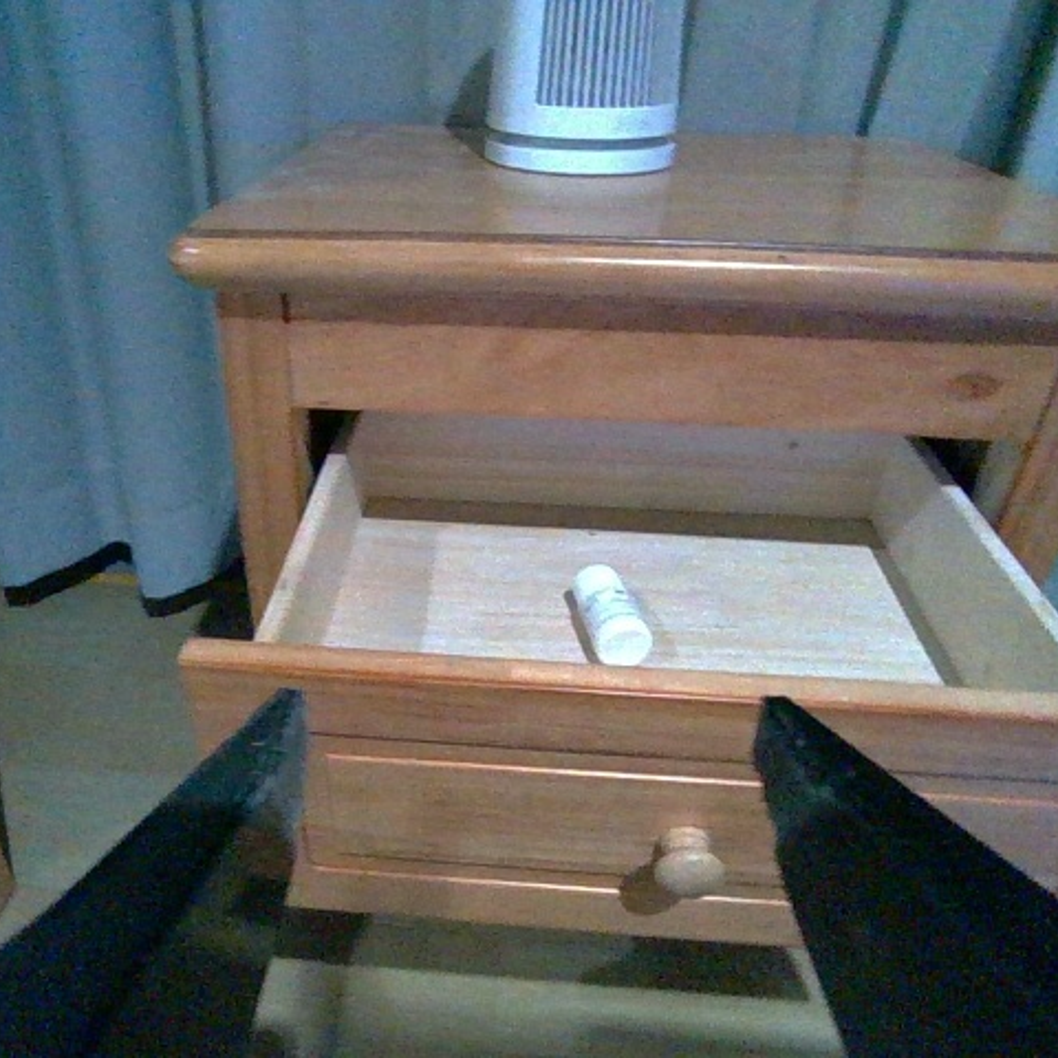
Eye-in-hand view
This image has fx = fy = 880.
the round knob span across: 2.3 cm
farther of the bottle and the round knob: the bottle
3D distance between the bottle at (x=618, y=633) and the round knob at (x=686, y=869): 13.6 cm
